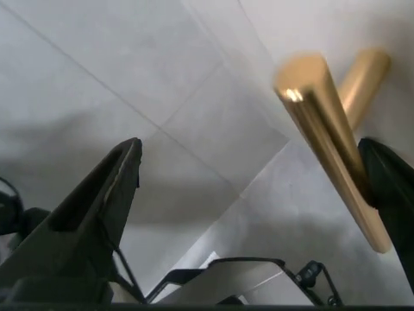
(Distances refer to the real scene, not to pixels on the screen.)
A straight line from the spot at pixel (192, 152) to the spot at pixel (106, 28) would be 33.4 cm long.
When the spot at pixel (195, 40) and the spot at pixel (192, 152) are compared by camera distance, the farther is the spot at pixel (192, 152).
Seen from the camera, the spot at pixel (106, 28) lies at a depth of 48.7 cm.
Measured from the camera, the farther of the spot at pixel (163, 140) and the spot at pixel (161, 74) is the spot at pixel (163, 140).
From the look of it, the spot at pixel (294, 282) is 47.9 cm from the camera.
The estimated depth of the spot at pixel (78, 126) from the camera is 56.5 cm.
